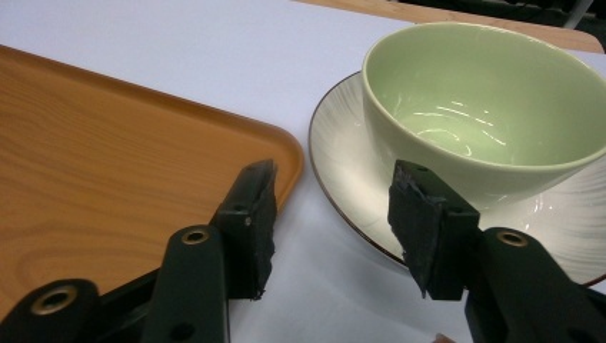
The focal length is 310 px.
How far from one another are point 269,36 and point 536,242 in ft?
1.08

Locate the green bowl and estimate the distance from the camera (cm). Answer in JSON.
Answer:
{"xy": [485, 113], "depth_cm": 21.3}

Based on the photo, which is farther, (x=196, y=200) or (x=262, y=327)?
(x=196, y=200)

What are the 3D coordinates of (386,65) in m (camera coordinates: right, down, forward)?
(0.052, -0.066, 0.193)

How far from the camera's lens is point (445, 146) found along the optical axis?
0.22 metres

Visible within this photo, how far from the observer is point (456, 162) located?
0.13 meters

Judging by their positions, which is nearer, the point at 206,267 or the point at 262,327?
the point at 206,267

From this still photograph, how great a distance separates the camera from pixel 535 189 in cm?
14.0

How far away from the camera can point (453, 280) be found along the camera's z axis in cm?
7.6

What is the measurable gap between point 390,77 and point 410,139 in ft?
0.26

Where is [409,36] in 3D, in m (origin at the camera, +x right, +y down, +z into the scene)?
(0.067, -0.084, 0.192)

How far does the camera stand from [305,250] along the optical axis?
18.0 centimetres

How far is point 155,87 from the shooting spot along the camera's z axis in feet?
0.92

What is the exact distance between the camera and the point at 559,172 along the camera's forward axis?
0.13 metres

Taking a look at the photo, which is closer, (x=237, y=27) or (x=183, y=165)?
(x=183, y=165)

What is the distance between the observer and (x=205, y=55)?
0.32 m

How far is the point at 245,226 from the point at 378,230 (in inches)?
4.59

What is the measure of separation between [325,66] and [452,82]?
12.7cm
